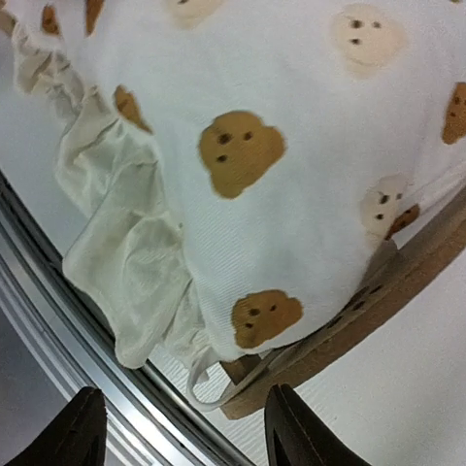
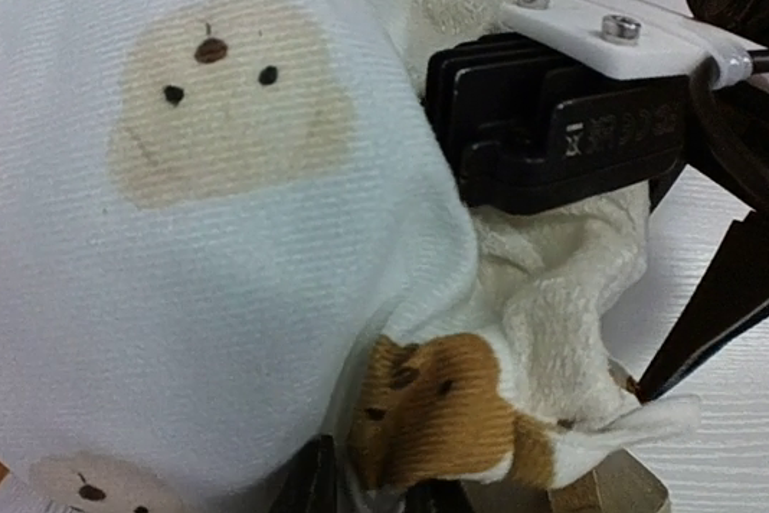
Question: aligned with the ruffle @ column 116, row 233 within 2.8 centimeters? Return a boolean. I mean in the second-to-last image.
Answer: false

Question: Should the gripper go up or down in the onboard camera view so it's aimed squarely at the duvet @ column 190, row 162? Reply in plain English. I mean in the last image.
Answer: Up.

